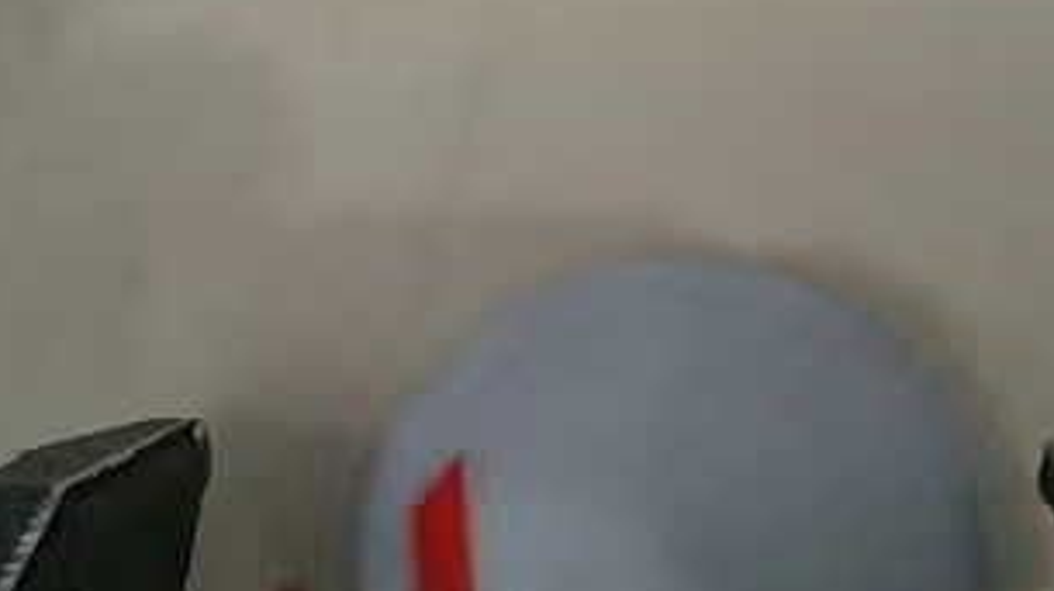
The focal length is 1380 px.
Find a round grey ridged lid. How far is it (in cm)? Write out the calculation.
Position in the image: (668, 530)
Opposite edges: (361, 578), (983, 578)
Span in pixels = 983 − 361 = 622 px
Real span ≈ 4.5 cm
Distance from the camera = focal length × real span / span in pixels = 1380 × 4.5 / 622 = 10.0 cm
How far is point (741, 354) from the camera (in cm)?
10.4
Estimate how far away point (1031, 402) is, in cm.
10.7
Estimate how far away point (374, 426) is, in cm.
10.9
